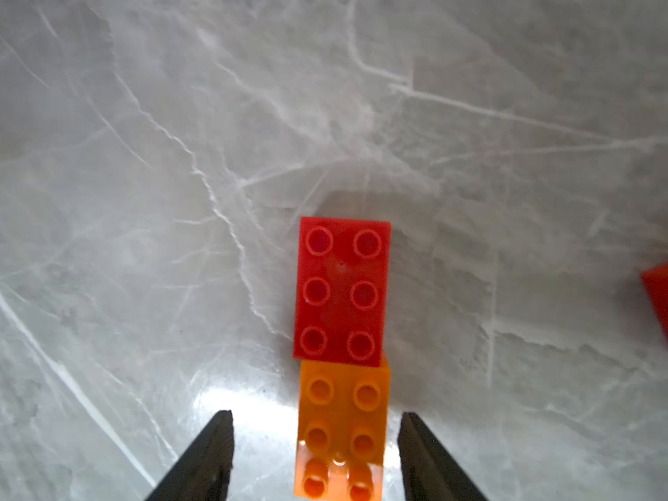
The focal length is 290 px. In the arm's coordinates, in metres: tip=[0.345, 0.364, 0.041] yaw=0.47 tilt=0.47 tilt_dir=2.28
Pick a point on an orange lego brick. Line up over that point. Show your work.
Orange lego brick: pixel (343, 406)
Where the gripper would land: (320, 412)
Error right in the image: about 0.007 m
Error up in the image: about 0.003 m
Image right, in the arm's axes = (cos(yaw), sin(yaw)) = (cos(0.47), sin(0.47)) = (0.892, 0.453)
Image up, in the arm's axes = (-sin(yaw), cos(yaw)) = (-0.453, 0.892)
Move = error right * image right + error up * image up = 0.007 * (0.892, 0.453) + 0.003 * (-0.453, 0.892) = (0.005, 0.006) m
Target = tip + move = (0.345, 0.364) + (0.005, 0.006) = (0.350, 0.370) m
Length of the move = sqrt(0.005^2 + 0.006^2) = 0.008 m
Lined up to begin with (within 0.02 m)? 0.008 < 0.02, so yes
